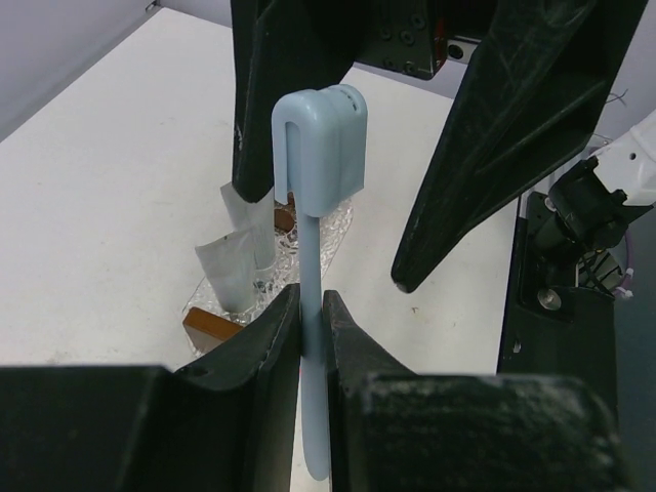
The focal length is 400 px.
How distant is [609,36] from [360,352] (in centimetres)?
9.9

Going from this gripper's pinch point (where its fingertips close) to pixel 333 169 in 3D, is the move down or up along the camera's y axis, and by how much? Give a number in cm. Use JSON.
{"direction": "up", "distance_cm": 3.6}

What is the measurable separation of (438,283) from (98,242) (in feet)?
1.36

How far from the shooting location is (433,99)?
0.69 m

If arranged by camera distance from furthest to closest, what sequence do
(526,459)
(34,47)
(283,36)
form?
(34,47) > (283,36) > (526,459)

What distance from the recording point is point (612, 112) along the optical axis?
0.67 metres

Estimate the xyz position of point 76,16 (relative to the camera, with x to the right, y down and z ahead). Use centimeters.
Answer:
(-39.3, -36.8, 62.8)

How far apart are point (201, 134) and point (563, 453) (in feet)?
2.04

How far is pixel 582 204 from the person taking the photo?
43.7 cm

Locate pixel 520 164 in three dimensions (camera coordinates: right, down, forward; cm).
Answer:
(6.2, -2.7, 12.7)

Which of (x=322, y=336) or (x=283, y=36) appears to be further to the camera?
(x=283, y=36)

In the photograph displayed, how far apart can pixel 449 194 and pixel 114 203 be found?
508 millimetres

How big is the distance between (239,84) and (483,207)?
90mm

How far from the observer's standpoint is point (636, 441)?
1.412 feet

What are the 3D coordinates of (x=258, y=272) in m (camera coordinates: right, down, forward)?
(-0.063, 0.020, 0.380)

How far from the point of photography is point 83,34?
2.137 ft

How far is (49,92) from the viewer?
0.61 metres

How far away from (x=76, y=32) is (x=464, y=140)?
76.4 centimetres

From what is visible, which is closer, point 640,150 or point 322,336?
point 322,336

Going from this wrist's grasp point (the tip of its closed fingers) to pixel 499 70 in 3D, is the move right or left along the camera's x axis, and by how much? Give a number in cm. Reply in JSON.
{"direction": "right", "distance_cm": 4.4}

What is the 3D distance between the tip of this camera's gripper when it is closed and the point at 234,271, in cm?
19.7

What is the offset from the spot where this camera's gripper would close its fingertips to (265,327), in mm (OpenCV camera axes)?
(-10, 2, -47)

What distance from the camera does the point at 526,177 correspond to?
126 millimetres

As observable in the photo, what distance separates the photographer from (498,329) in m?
0.48

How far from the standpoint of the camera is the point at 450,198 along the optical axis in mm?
103

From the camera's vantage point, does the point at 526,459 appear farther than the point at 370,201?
No

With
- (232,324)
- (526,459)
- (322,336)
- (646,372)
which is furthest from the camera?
(646,372)
